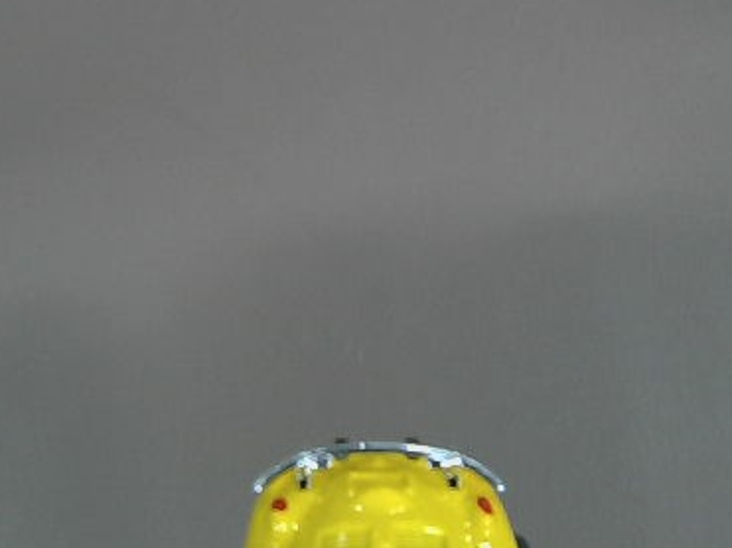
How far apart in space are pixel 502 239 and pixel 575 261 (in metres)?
0.028

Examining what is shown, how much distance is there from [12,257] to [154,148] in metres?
0.070

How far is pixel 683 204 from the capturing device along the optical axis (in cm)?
34.5

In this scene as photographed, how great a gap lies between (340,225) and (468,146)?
0.057 metres

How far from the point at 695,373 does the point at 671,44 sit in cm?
12.3

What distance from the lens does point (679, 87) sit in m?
0.348

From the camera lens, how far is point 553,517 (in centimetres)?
33.9

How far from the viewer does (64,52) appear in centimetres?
35.1

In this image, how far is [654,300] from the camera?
344 millimetres

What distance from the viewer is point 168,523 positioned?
1.117 ft

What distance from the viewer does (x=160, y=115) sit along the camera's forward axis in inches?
13.74

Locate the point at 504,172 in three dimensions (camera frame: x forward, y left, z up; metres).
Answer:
(0.347, -0.052, 0.039)

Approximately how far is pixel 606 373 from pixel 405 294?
0.078 meters

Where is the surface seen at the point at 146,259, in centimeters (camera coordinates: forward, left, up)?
(34.6, 8.4, 0.6)

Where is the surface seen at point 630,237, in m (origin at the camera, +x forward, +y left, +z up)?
(0.345, -0.098, 0.014)

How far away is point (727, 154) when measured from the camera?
0.346 metres

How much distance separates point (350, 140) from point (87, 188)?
0.104 metres

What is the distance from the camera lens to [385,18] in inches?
13.80
